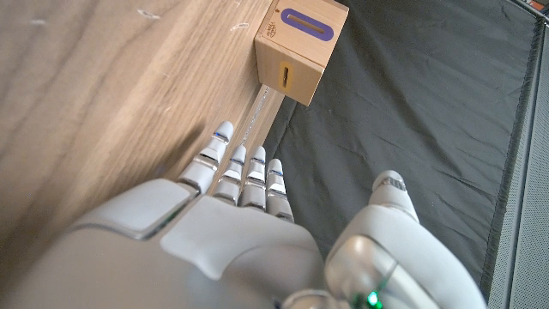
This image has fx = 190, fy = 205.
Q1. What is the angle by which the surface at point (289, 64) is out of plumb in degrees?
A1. approx. 0 deg

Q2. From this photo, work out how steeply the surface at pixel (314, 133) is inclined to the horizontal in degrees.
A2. approx. 89 deg

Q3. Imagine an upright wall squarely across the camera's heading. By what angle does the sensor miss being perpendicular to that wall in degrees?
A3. approx. 86 deg

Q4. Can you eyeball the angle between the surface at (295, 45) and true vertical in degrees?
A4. approx. 1 deg

